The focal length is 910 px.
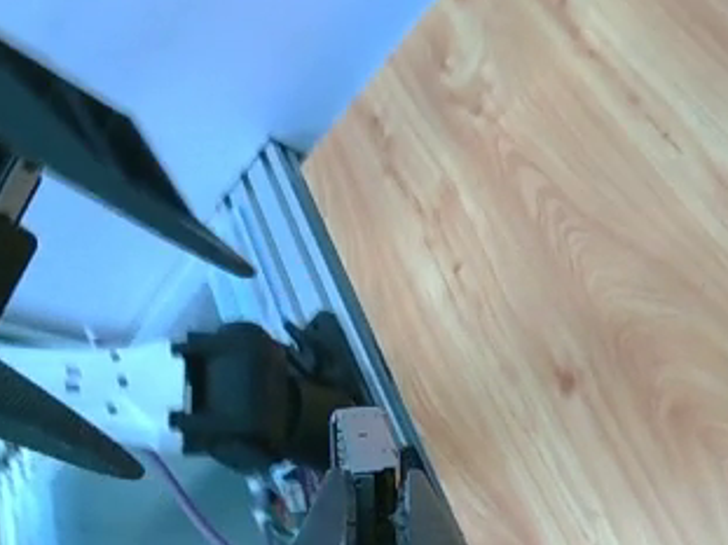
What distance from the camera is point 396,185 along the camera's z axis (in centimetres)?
71.7

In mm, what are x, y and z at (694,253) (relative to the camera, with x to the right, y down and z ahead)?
(186, -10, 507)

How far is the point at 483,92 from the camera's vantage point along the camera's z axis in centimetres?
67.3

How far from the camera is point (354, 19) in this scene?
31.65 inches

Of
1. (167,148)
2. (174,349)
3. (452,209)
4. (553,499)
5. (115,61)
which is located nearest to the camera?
(553,499)

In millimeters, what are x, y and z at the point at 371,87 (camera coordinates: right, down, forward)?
(6, -152, 776)

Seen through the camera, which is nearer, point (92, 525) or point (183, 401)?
point (183, 401)

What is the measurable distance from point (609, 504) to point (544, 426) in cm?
6.7

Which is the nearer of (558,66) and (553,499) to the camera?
(553,499)

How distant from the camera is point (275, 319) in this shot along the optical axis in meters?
0.78

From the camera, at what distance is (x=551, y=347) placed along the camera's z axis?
1.845ft

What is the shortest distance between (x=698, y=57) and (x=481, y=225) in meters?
0.18

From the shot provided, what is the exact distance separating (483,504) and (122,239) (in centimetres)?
47.4

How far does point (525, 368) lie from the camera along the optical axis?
572 millimetres

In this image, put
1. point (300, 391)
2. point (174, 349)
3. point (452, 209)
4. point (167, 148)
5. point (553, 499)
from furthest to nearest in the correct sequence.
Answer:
1. point (167, 148)
2. point (452, 209)
3. point (300, 391)
4. point (174, 349)
5. point (553, 499)

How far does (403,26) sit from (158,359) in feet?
1.35

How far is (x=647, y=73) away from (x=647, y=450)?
234 mm

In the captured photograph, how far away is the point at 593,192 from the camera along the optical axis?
57.3cm

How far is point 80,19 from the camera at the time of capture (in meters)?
0.73

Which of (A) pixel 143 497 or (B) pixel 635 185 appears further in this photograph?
(A) pixel 143 497

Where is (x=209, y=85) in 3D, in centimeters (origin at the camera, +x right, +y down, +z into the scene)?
(-13.2, -15.9, 80.3)

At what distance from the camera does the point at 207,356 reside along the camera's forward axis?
57.1 cm

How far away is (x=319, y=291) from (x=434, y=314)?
13.4cm
